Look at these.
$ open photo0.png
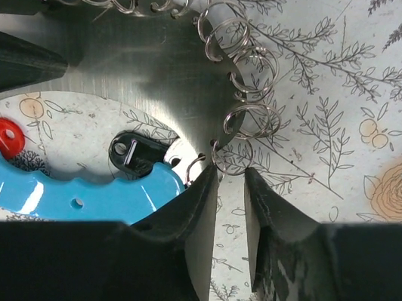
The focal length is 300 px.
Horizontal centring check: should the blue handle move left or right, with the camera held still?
Right
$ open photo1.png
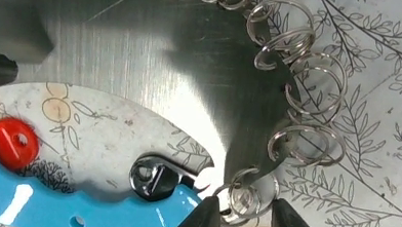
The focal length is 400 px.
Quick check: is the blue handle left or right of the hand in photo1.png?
Left
